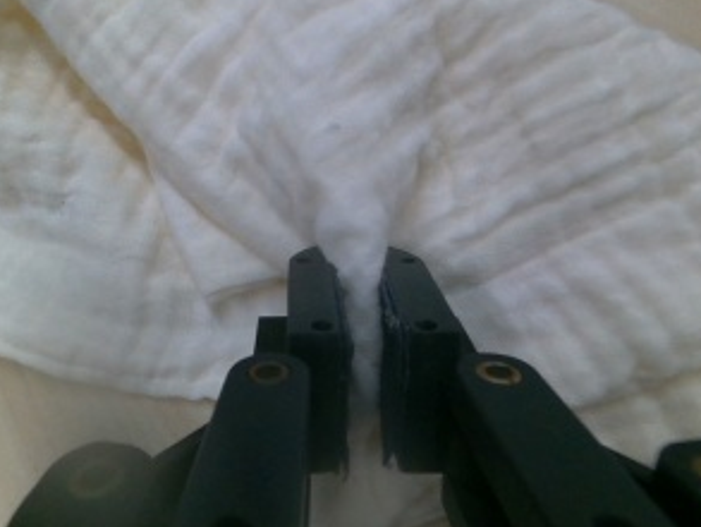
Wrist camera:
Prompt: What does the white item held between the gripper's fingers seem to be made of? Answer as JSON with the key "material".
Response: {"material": "woven fabric"}

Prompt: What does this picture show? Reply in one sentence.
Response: A black two-fingered gripper is pinching a wrinkled piece of fabric that lies spread over a pale surface.

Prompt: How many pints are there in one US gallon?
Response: Eight pints

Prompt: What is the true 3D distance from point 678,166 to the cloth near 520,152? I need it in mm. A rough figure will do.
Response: It's about 29 mm.

